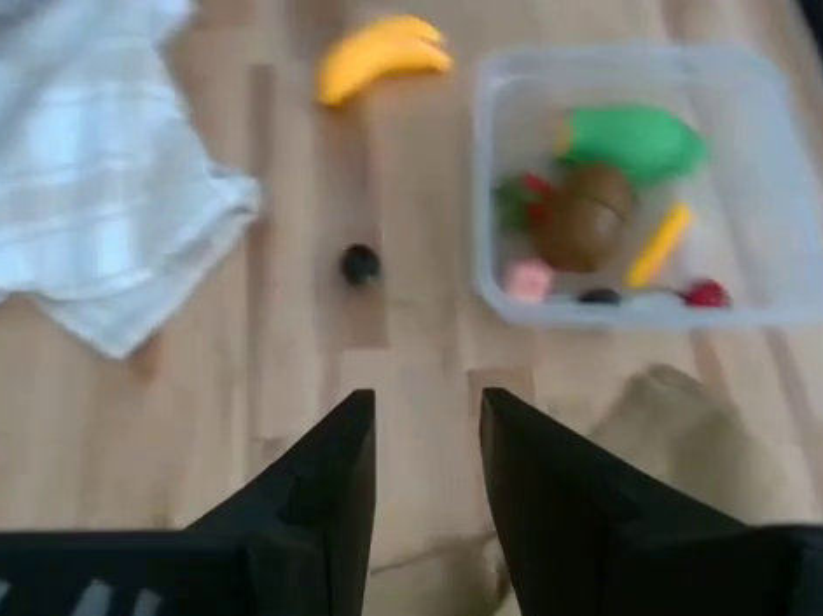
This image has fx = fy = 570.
> Gripper fingertips to the brown kiwi at pixel column 591, row 206, straight line: more than 30 centimetres? (yes/no)
No
> Are the gripper's fingertips right or left of the red berry at pixel column 708, row 292 from this viewpoint?
Left
> Does a forward translation of 34 centimetres carry the gripper's fingertips past the point level with the red berry at pixel column 708, row 292? (yes/no)
Yes
